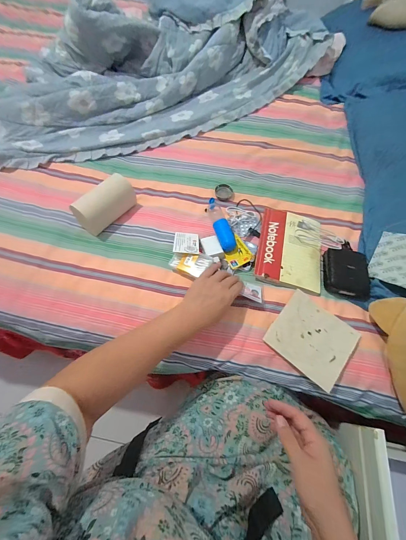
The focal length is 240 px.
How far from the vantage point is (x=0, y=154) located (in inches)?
24.34

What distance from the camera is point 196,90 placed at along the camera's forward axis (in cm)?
77.2

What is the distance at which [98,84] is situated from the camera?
26.22 inches

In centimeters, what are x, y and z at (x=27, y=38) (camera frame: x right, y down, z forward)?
(-77.8, -102.7, 103.0)

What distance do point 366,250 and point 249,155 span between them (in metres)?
0.414

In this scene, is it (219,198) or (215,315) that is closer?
(215,315)

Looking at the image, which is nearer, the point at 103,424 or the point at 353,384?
the point at 353,384

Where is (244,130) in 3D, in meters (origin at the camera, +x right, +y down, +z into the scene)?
(0.129, -0.439, 0.751)

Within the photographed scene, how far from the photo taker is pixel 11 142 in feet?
2.090

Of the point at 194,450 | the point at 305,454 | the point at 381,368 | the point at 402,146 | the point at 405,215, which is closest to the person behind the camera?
the point at 305,454

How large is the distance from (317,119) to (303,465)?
3.045ft

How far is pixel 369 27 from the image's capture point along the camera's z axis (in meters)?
0.876

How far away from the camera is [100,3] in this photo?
656mm

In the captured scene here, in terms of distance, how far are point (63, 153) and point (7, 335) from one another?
0.537 meters

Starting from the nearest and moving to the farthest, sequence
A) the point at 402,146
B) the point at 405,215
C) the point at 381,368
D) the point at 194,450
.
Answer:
1. the point at 194,450
2. the point at 381,368
3. the point at 405,215
4. the point at 402,146

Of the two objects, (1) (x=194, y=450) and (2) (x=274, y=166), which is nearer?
(1) (x=194, y=450)

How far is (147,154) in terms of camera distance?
698 millimetres

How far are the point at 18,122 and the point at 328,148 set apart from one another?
896 millimetres

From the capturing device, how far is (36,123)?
0.668 m

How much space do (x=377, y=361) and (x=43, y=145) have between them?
933 millimetres

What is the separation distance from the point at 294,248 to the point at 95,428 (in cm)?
60.5

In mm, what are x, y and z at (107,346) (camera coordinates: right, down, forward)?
(-136, 108, 344)

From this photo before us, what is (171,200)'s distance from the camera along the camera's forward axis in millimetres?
606
